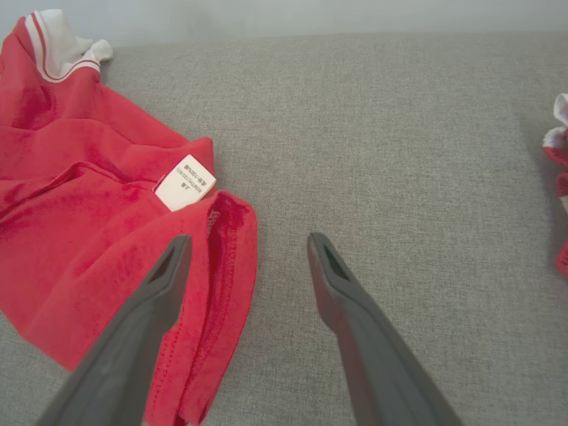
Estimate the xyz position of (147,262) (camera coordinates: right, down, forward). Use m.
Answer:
(-0.071, 0.025, 0.141)

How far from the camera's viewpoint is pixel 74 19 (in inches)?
17.16

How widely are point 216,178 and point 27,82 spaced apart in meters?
0.210

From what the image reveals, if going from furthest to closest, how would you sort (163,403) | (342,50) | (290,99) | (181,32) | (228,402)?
(181,32) > (342,50) > (290,99) > (228,402) > (163,403)

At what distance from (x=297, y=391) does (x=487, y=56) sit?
1.008ft

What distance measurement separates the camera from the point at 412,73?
0.256 meters

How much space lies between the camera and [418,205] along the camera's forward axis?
192 mm

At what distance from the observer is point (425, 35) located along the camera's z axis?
287mm

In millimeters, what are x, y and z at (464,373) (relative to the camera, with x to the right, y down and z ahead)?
(94, 83, 148)

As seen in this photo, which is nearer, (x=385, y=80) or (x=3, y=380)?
(x=3, y=380)

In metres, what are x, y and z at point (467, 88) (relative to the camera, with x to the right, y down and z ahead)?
(0.143, -0.097, 0.241)

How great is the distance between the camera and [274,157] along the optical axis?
0.218 metres

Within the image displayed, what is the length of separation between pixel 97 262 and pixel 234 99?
178 mm

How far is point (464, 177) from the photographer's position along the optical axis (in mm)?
199

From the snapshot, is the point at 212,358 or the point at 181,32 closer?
the point at 212,358

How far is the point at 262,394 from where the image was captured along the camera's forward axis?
0.489ft

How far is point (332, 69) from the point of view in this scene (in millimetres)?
267

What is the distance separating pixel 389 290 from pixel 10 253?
25.8 cm

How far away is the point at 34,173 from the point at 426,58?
338 millimetres

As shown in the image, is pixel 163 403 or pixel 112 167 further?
pixel 112 167

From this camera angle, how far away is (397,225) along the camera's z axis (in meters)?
0.186

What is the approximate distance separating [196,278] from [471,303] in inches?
5.97

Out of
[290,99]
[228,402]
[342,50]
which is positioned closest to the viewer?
[228,402]
